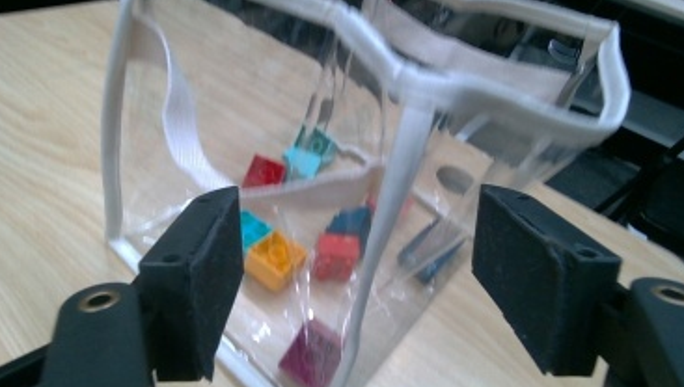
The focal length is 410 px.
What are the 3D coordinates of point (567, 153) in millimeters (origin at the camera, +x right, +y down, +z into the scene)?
(87, -16, 158)

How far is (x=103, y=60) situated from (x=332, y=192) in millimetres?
435

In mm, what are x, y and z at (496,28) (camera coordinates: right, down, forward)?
(105, -112, 275)

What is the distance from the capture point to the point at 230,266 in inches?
3.37

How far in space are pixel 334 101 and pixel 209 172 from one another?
0.25 m

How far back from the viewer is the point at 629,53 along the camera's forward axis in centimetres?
159.2

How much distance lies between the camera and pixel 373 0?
0.983 ft

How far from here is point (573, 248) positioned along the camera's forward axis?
71 millimetres

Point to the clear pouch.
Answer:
[397,82]

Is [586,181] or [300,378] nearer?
[300,378]

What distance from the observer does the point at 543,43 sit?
10.68 inches

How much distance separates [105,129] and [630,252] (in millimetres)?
493

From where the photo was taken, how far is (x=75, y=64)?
43.5 centimetres

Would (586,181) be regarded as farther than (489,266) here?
Yes

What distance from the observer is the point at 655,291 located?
65 mm

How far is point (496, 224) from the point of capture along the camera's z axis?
0.299 feet

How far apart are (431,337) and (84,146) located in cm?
33.5

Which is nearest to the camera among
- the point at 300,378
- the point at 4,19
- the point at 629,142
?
the point at 300,378
